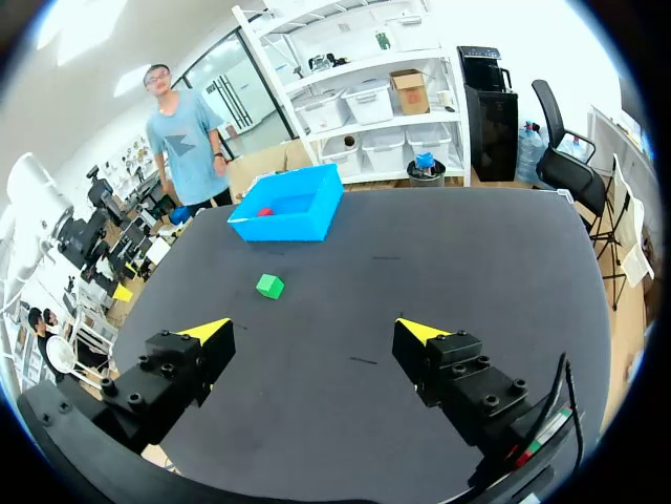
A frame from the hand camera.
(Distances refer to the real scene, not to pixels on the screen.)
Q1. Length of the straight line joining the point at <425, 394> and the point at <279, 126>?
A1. roughly 389 cm

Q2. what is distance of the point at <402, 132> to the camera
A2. roughly 137 cm

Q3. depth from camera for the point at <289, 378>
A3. roughly 26 cm

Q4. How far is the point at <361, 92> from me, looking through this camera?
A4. roughly 105 cm

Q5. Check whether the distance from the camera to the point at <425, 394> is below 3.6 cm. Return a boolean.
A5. false

